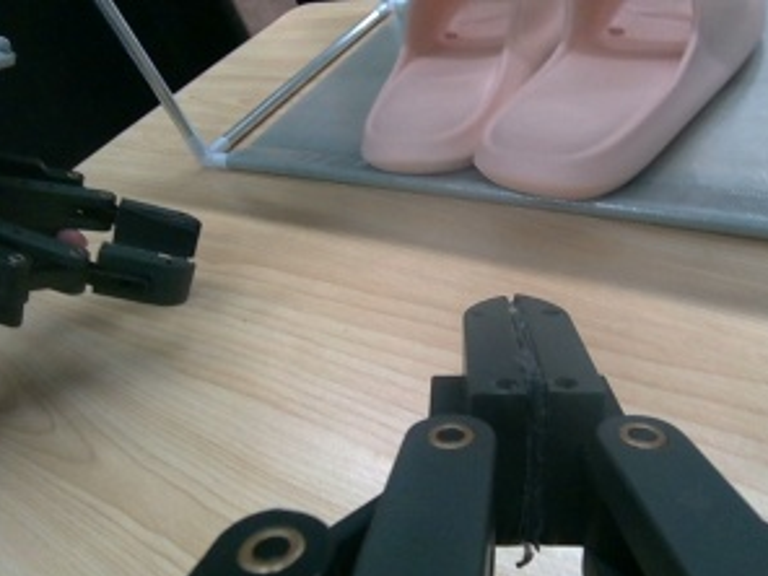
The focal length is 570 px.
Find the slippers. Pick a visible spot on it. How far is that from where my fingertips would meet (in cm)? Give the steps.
Where the fingertips would meet: at (507, 343), depth ~ 11.2 cm
Slippers: at (564, 99), depth ~ 29.5 cm
Forward = object depth - fingertip depth = 29.5 - 11.2 = 18.3 cm
Right of the fingertips ~ 4.4 cm
Down from the fingertips ~ -11.7 cm
Distance = sqrt(forward**2 + right**2 + down**2) = sqrt(18.3**2 + 4.4**2 + (-11.7)**2) = 22.2 cm
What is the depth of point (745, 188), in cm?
27.0
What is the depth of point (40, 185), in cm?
27.2
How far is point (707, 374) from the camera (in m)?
0.214
